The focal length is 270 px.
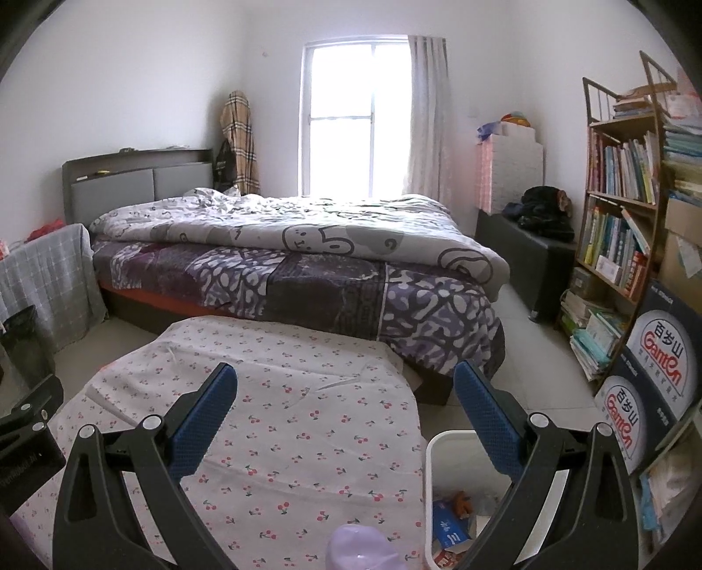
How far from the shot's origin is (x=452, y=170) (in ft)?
6.792

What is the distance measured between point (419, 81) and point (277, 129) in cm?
145.0

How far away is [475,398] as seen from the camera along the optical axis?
9.1cm

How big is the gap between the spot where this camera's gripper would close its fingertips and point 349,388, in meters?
0.288

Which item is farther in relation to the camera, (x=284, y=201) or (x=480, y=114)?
(x=480, y=114)

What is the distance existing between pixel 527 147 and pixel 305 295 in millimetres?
1970

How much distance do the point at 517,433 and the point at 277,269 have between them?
0.615 metres

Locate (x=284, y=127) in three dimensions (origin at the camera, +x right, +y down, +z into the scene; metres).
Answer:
(-0.605, -1.621, 2.297)

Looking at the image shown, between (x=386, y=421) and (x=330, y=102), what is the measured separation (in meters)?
2.714

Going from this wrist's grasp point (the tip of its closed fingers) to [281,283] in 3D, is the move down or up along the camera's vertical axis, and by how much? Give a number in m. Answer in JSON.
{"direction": "up", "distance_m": 0.051}

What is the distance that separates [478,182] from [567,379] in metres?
1.793

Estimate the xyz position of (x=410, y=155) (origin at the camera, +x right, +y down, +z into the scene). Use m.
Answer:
(0.573, -1.182, 2.109)

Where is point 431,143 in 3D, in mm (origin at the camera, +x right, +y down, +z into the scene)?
(733, -1261, 1985)

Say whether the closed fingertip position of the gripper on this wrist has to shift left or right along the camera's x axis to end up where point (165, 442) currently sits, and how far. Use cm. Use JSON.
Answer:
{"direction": "left", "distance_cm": 5.5}

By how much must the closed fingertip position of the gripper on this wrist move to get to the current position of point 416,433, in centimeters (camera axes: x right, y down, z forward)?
(9.3, 15.4, 18.5)

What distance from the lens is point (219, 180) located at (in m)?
2.117

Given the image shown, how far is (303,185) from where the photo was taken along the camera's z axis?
2533 millimetres

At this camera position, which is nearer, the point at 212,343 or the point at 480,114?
the point at 212,343

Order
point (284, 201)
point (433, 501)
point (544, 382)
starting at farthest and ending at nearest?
point (284, 201) → point (544, 382) → point (433, 501)

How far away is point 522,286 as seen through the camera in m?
1.188

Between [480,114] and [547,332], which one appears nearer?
[547,332]

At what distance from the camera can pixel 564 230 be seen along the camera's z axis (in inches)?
40.58

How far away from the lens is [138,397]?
32.3 cm

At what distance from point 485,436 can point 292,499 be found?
258 mm

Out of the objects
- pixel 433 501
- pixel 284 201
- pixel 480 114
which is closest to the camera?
pixel 433 501

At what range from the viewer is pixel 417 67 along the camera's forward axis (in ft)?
5.756

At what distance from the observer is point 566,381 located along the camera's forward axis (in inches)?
26.69
